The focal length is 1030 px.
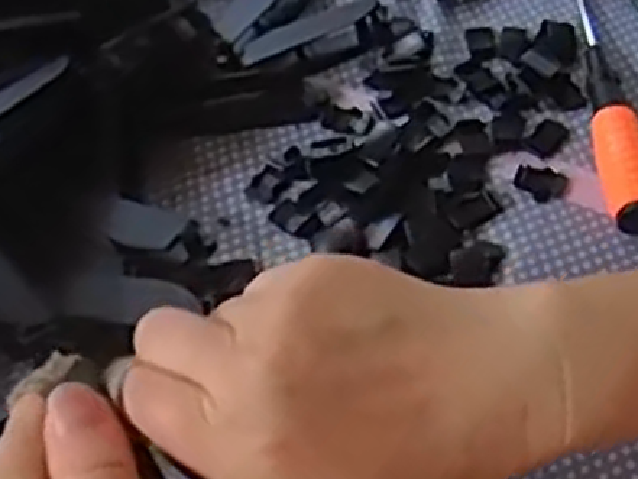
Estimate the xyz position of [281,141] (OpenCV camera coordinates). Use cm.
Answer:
(-1.4, -4.2, 44.6)

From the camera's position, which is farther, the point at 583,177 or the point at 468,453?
the point at 583,177

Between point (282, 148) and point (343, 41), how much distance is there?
65mm

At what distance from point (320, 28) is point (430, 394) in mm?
244

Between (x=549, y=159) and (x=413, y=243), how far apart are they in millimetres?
70

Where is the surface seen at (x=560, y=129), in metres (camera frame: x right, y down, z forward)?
(0.102, -0.047, 0.426)

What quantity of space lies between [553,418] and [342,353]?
60 mm

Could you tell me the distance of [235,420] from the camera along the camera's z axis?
27.5cm

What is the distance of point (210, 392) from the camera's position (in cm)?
28.1

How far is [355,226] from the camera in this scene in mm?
412

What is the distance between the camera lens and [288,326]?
27.6 centimetres

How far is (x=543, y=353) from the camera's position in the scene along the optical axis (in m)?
0.280

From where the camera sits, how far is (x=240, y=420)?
274mm

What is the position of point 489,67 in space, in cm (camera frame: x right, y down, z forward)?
(7.6, -7.6, 44.9)

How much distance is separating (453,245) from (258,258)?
0.251ft

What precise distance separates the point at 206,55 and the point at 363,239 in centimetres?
12.1

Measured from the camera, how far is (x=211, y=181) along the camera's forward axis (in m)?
0.443

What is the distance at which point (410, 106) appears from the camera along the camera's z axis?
0.442 m

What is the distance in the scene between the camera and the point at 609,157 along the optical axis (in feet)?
1.303
